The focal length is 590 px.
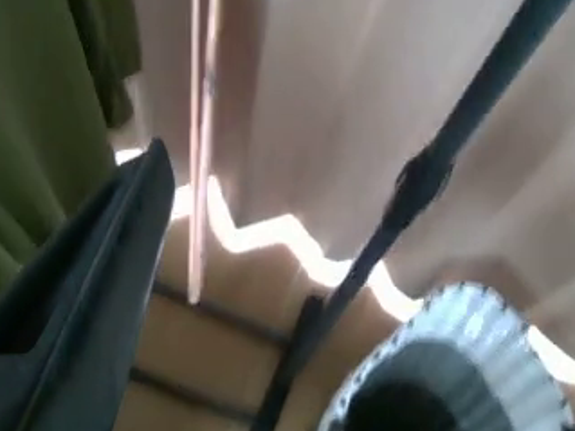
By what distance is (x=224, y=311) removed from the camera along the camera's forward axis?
3.544ft

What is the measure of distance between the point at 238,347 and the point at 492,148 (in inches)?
22.49

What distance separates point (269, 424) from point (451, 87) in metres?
0.659

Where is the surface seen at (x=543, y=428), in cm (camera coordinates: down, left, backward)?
(27.9, -33.5, -74.5)

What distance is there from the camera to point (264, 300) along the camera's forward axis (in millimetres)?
1097

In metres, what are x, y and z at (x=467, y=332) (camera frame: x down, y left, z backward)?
(0.162, -0.249, -0.794)

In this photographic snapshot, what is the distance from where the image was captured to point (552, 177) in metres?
0.764

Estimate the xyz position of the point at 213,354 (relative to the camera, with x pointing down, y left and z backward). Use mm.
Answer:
(241, 125, -1049)

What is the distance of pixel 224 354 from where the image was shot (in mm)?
1053

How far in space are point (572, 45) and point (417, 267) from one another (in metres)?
0.618

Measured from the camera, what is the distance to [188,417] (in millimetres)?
1008

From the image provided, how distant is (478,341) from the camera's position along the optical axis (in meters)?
0.796

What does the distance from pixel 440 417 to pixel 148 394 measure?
0.483 m

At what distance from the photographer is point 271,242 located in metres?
1.140

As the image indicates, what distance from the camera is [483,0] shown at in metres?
0.539

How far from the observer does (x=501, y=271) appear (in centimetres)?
101.7

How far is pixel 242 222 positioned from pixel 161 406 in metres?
0.355
